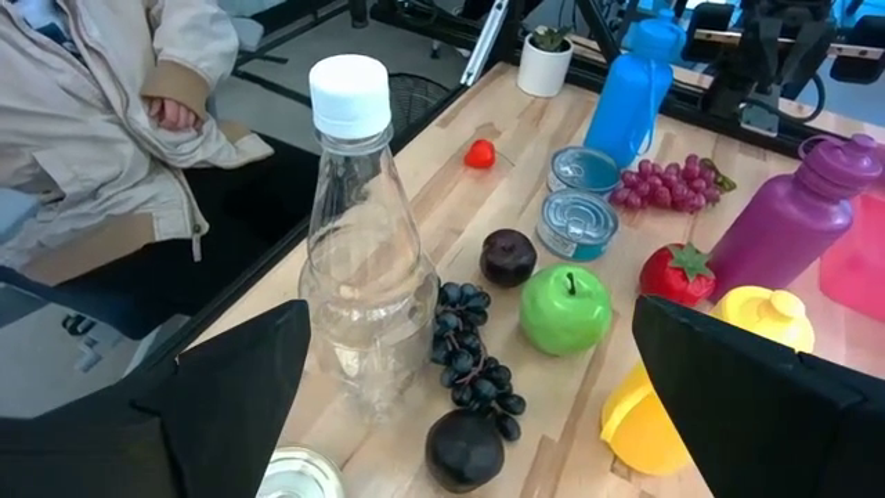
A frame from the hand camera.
Input: Across and up/down, how far is the white cap from where the TCP is pointing? [millimeters] Return JSON. Count left and up as positive.
Output: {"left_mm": 45, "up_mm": 56}
Input: the yellow bottle at (x=761, y=310) less than 90 mm from the end effector fingertips
Return JSON.
Output: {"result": false}
Input: Please estimate how far the white cap lies ahead of the gripper tips along its pointing axis. [millimeters] Return JSON.
Output: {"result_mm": 85}
